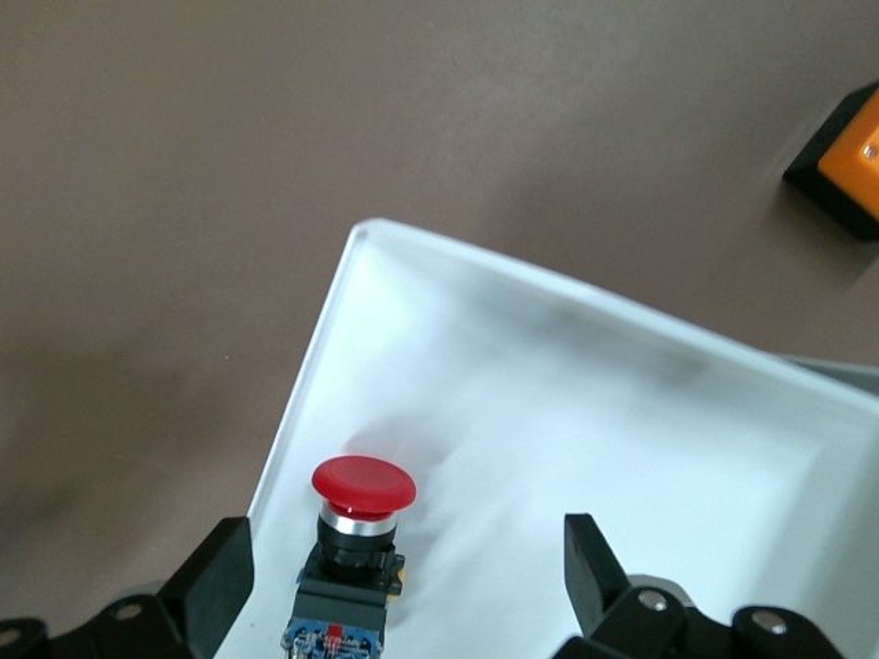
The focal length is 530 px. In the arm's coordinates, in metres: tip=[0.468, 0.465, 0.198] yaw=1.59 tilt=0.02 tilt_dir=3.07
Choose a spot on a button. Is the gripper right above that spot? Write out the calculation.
Button: at (360, 521)
Where the gripper would land: (411, 492)
Offset right in the picture ≈ -0.017 m
Offset up in the picture ≈ -0.009 m
Picture right, in the arm's axes = (cos(yaw), sin(yaw)) = (cos(1.59), sin(1.59)) = (-0.019, 1.000)
Picture up, in the arm's axes = (-sin(yaw), cos(yaw)) = (-1.000, -0.019)
Move = offset right × picture right + offset up × picture up = -0.017 × (-0.019, 1.000) + (-0.009) × (-1.000, -0.019) = (0.009, -0.017) m
Goal = tip + move = (0.468, 0.465) + (0.009, -0.017) = (0.477, 0.448) m
Length of the move = √(0.009² + (-0.017)²) = 0.019 m
Lined up (within 0.02 m)? 0.019 < 0.02, so yes
